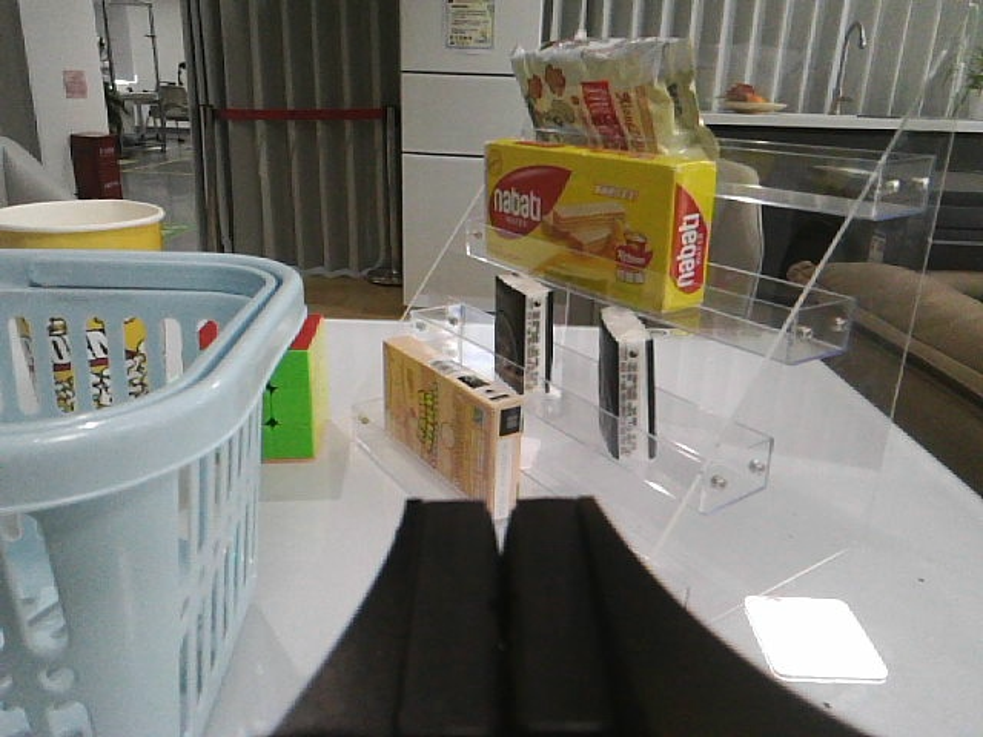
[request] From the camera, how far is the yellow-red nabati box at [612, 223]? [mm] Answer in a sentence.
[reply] Measured from the camera, the yellow-red nabati box at [612, 223] is 485 millimetres away.
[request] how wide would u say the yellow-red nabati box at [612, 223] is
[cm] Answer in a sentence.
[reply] In reality, the yellow-red nabati box at [612, 223] is 9.3 centimetres wide.
